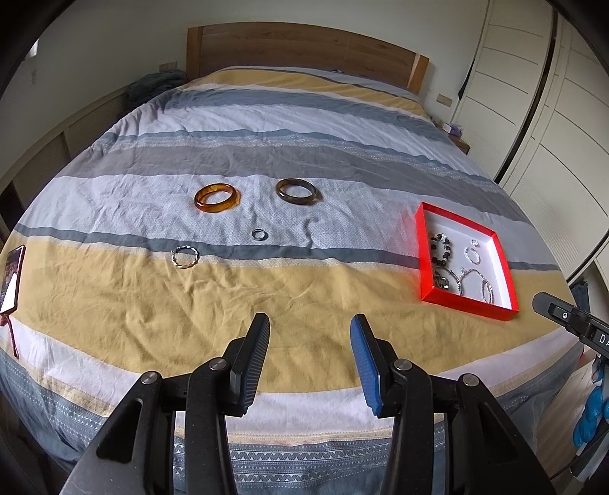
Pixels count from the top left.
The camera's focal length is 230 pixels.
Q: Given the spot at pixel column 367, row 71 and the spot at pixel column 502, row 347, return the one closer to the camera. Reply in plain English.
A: The spot at pixel column 502, row 347 is nearer.
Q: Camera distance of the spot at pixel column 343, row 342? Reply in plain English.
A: It's about 25.3 centimeters away.
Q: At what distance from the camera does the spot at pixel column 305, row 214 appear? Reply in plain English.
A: I'd estimate 37.6 centimeters.
